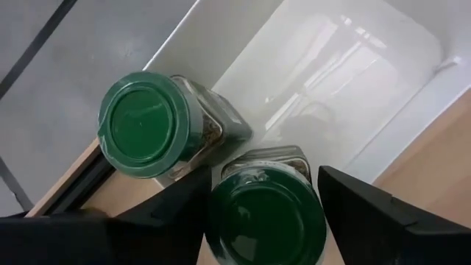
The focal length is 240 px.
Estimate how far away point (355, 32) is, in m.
0.176
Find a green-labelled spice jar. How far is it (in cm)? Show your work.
Location: (267, 229)
Edges: (208, 212), (322, 212)
Apparent span = 322 - 208 = 114 px
Physical span ≈ 4.0 cm
Distance = focal length × physical span / apparent span = 240 × 4.0 / 114 = 8.4 cm
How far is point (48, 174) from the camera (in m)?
1.058
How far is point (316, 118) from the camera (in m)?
0.183
